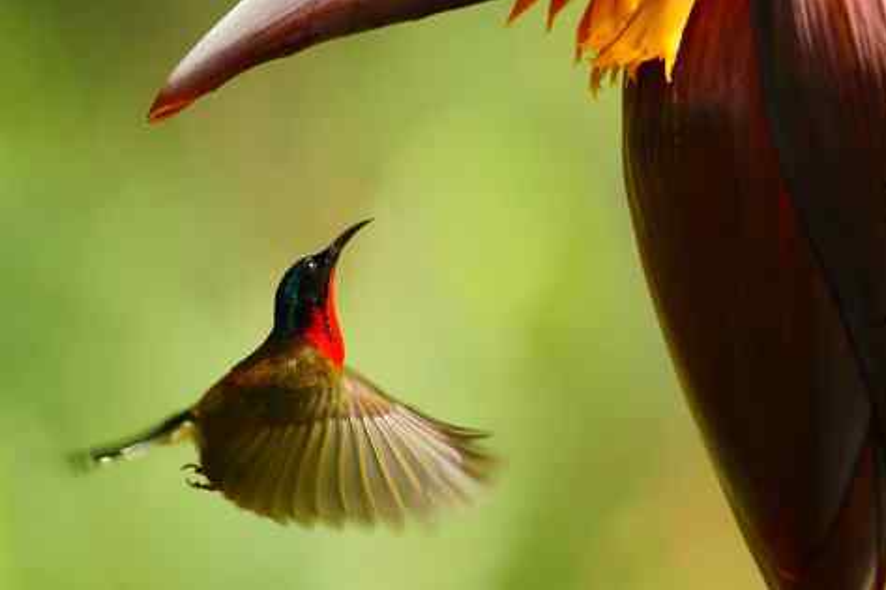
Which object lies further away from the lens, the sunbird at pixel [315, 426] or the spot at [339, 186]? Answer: the spot at [339, 186]
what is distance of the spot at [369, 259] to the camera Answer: around 1.041 m
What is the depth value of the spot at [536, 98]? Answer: around 1.058 m
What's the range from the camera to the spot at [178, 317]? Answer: around 1.027 m
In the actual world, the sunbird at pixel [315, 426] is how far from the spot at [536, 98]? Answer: around 0.280 m
